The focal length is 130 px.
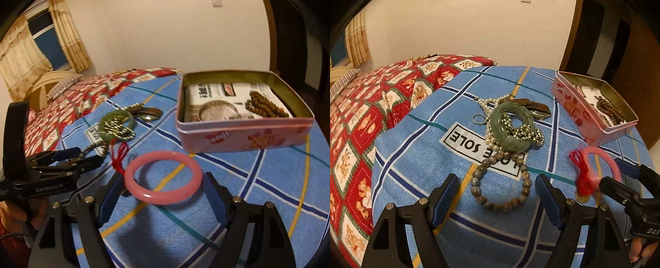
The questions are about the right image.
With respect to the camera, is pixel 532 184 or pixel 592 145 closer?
pixel 532 184

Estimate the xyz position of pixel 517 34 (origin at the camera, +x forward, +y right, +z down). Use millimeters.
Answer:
(849, 191, -1006)

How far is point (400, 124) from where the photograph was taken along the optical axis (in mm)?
130

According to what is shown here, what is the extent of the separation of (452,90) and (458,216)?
0.184 m

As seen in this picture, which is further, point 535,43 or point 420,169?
point 535,43

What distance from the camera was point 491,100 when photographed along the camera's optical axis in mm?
190

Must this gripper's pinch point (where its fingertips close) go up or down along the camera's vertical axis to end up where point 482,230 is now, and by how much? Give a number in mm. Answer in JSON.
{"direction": "down", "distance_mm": 38}

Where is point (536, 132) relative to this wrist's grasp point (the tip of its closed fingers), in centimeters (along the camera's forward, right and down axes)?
(1.2, 4.6, -4.6)

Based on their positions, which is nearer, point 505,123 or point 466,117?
point 505,123

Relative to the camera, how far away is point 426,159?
0.377 ft

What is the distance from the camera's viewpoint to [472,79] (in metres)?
0.216

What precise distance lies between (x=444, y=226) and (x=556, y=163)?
0.441ft

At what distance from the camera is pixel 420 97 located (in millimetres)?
201

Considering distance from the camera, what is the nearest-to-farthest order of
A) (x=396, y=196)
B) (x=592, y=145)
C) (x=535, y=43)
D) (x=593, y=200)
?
1. (x=396, y=196)
2. (x=593, y=200)
3. (x=592, y=145)
4. (x=535, y=43)

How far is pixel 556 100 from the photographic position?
0.719 feet

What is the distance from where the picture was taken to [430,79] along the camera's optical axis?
0.239 metres

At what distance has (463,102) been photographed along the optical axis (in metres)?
0.180

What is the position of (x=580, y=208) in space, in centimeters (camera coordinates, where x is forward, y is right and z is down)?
(6.1, 5.5, 4.3)

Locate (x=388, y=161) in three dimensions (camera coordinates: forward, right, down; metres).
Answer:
(0.097, -0.114, 0.021)

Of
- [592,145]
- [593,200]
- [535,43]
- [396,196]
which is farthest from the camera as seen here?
[535,43]

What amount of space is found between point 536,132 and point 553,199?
0.086 m

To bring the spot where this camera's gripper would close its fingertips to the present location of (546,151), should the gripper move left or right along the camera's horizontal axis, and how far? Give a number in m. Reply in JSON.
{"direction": "right", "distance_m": 0.061}

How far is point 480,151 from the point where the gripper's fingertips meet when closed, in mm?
32

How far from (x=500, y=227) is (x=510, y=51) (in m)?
1.349

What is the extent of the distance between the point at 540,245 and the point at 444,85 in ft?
0.876

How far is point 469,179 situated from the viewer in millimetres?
117

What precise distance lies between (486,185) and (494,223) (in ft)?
0.124
